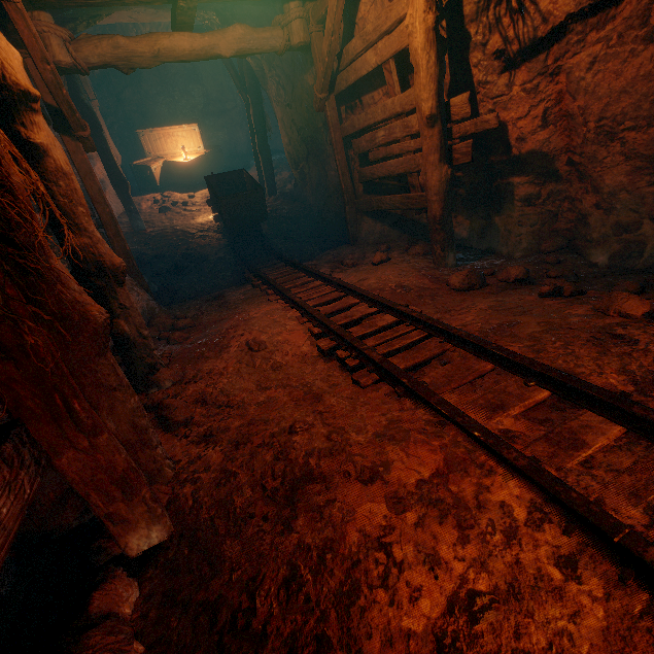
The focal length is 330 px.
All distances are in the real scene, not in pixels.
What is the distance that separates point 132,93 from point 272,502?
49.1 ft

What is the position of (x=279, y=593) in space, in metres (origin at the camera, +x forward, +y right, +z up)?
(1.34, -0.19, -1.09)

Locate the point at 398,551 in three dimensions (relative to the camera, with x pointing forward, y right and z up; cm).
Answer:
(136, 29, -93)

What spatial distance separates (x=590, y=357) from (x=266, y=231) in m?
8.08

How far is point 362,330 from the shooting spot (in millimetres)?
3372

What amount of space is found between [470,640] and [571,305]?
269cm

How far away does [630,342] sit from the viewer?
2210 mm

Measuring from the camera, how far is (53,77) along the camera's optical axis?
396cm

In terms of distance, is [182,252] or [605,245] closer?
[605,245]

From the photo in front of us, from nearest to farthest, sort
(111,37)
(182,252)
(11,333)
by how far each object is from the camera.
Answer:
(11,333) → (111,37) → (182,252)

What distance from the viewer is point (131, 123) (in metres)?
12.2

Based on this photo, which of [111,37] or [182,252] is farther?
[182,252]

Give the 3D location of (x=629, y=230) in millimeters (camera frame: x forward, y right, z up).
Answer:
(3482, 3194, 1024)

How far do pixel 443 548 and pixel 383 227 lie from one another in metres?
5.94

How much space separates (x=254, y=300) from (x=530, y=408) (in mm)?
4236

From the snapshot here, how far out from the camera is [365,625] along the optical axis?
1.19 metres

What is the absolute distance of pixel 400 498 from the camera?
1558 mm

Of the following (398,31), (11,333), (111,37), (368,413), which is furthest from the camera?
(111,37)

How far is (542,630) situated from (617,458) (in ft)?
2.99

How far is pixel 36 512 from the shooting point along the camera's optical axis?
1939 millimetres

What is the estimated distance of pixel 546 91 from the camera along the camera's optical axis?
3507mm

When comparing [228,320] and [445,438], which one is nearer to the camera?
[445,438]

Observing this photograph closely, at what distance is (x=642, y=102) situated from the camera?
2953mm
